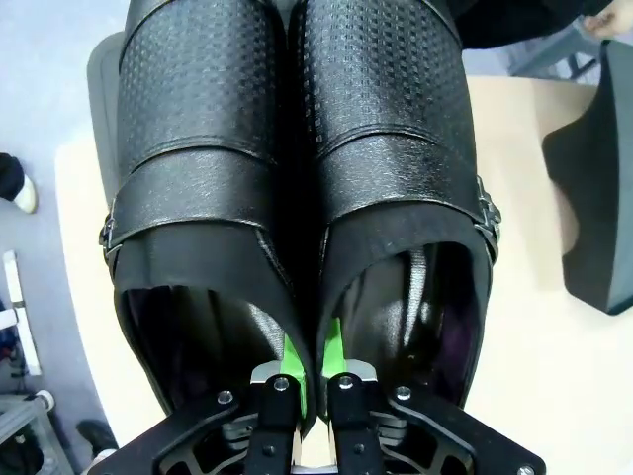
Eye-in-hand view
Operator: Compute the depth of the spot at (322,165) in camera coordinates.
Robot: 11.8 cm
Operator: In the actual world, the spot at (331,226) is how far from the spot at (114,137)?
Robot: 14.2 cm
Operator: For this photo, is the spot at (564,315) or the shoes @ (298,199) closer to the camera? Don't guess: give none if it isn't shown.
Robot: The shoes @ (298,199)
